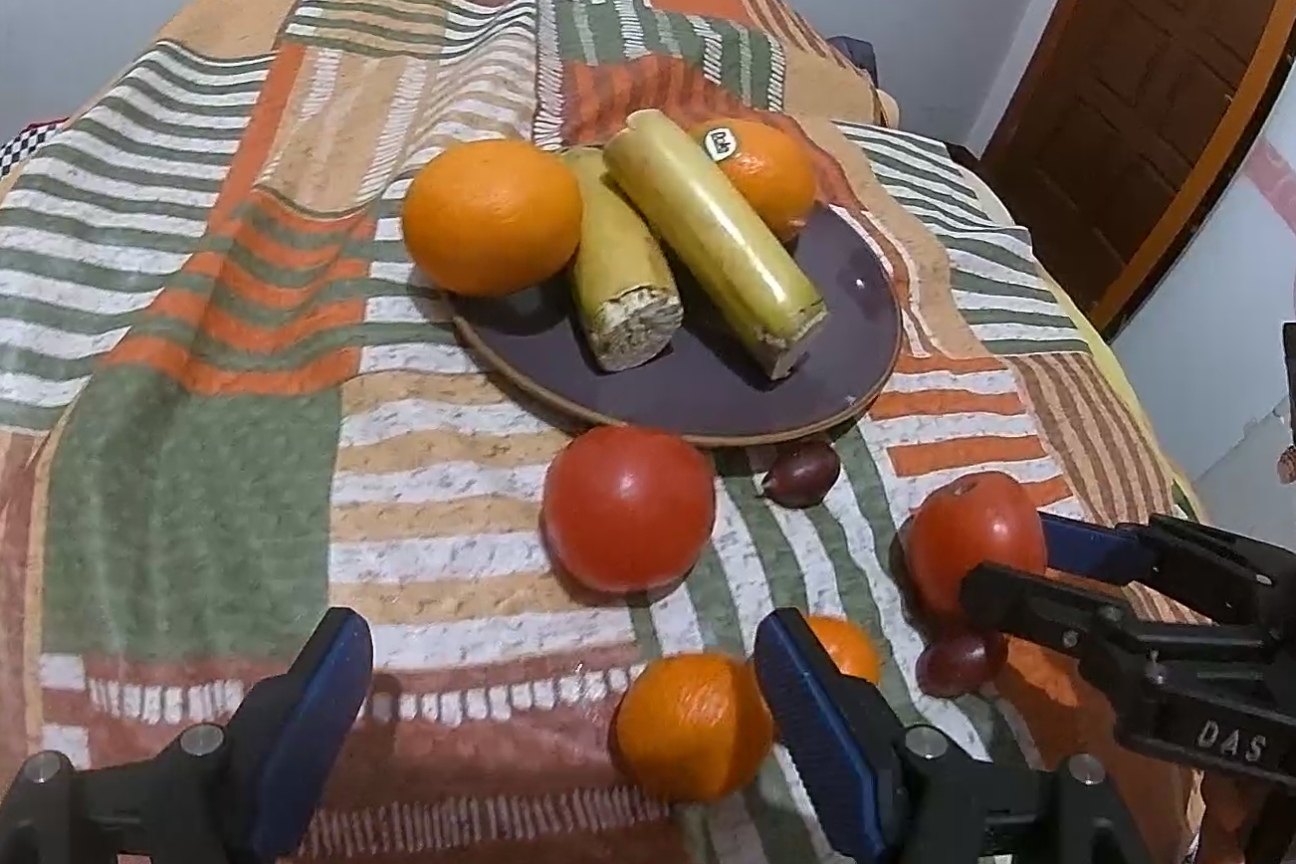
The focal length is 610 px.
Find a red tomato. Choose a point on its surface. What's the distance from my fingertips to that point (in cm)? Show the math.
Where the fingertips would meet: pixel (565, 615), depth ≈ 13.1 cm
Red tomato: pixel (626, 499), depth ≈ 14.9 cm
Ahead = object depth - fingertip depth = 14.9 - 13.1 = 1.8 cm
Right of the fingertips ≈ 1.5 cm
Down from the fingertips ≈ -2.4 cm
Straight-line distance = sqrt(ahead^2 + right^2 + down^2) = sqrt(1.8^2 + 1.5^2 + (-2.4)^2) = 3.4 cm
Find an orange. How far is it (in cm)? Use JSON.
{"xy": [494, 211], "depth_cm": 18.3}
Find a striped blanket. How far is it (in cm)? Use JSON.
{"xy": [173, 404], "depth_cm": 18.1}
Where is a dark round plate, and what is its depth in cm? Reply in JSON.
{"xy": [704, 391], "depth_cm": 21.1}
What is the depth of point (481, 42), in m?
0.358
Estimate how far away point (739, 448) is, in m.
0.204
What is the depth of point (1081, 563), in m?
0.152
